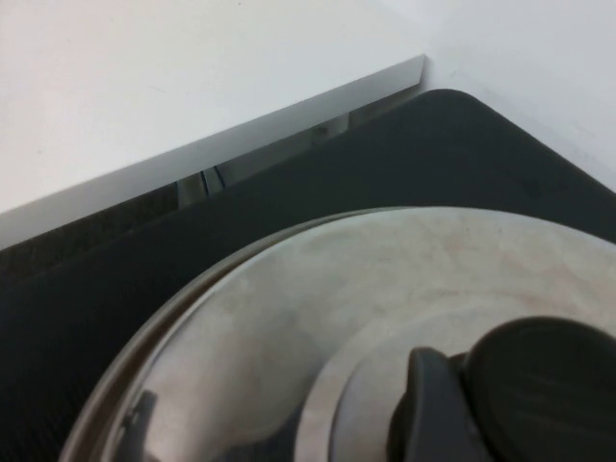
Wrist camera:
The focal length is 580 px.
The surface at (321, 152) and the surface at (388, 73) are 111 mm apart.
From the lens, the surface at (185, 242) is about 292 mm away.
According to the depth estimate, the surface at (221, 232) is 298 mm from the camera.
